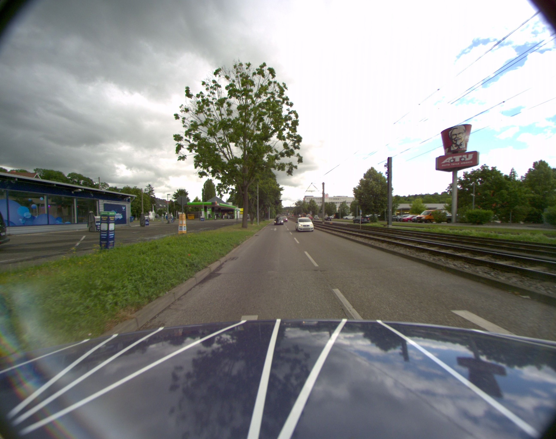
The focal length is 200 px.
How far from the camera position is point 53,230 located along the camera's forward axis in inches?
622

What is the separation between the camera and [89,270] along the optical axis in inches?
188

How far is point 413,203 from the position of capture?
5723 centimetres

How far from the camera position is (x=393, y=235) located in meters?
15.3

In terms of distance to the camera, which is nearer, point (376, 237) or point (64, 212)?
point (376, 237)

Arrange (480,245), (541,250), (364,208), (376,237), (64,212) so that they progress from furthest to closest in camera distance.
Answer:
(364,208) > (64,212) > (376,237) > (480,245) > (541,250)

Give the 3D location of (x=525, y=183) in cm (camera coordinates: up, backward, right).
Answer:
(620, -3162, 3992)

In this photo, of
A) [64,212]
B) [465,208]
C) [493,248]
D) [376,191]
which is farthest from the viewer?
[376,191]

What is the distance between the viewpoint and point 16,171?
41.5m

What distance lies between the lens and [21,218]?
44.9 feet

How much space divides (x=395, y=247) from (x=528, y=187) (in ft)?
137

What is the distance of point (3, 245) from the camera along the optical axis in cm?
841

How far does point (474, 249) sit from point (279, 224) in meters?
30.1

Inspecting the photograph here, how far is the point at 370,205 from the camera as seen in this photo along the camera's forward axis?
1584 inches

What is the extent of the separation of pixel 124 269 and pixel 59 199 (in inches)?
876

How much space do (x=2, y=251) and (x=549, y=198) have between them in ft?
188

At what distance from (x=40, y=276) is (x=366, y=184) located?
1749 inches

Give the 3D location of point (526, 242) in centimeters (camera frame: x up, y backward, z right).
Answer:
(-99, -933, 1182)

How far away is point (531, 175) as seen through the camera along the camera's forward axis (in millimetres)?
31402

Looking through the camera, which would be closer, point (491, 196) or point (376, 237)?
point (376, 237)

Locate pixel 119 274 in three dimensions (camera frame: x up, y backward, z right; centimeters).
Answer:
(-117, -432, -354)

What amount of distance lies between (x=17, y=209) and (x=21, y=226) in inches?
49.8

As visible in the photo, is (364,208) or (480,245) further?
(364,208)
